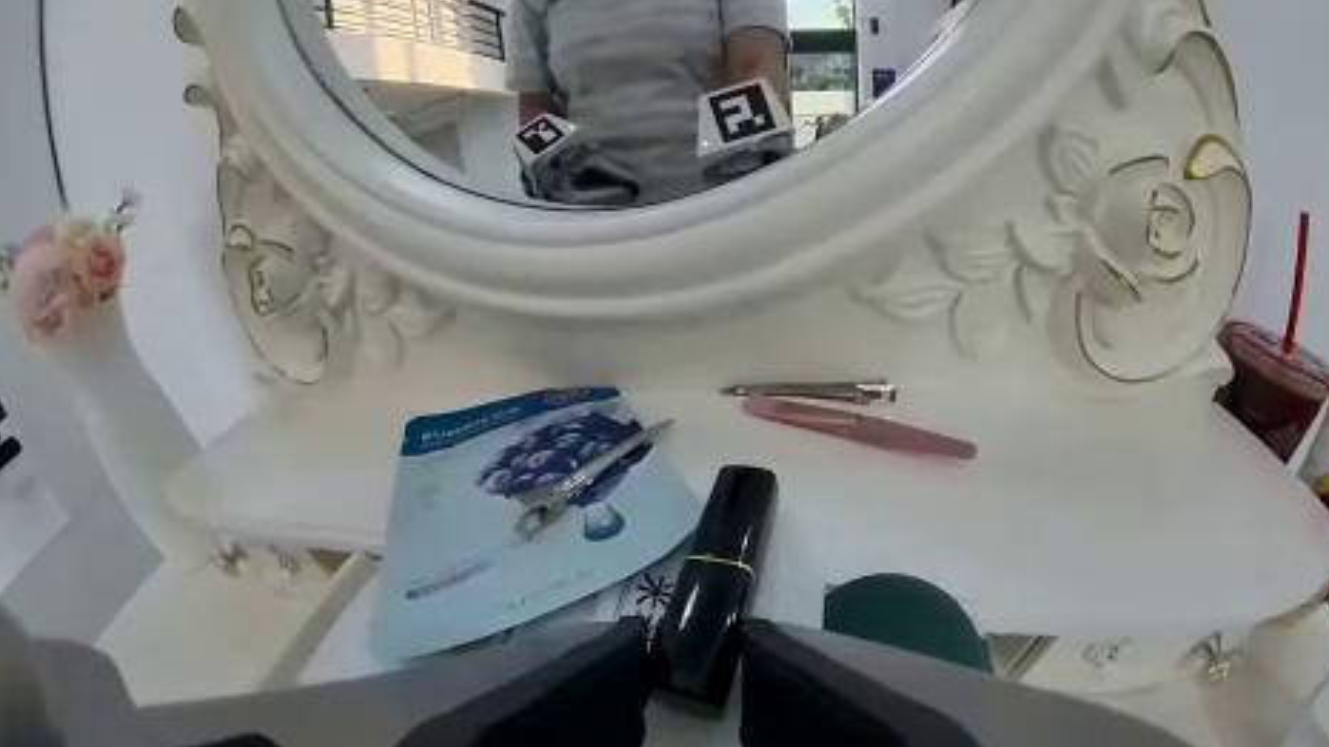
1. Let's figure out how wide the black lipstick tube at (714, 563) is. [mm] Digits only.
23
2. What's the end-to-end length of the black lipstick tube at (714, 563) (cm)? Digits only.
7.5
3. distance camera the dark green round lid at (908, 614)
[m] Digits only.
0.104
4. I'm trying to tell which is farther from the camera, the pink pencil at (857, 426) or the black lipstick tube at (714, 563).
pink pencil
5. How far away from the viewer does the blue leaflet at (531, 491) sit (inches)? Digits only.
6.3
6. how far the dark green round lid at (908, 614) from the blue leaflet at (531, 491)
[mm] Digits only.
137
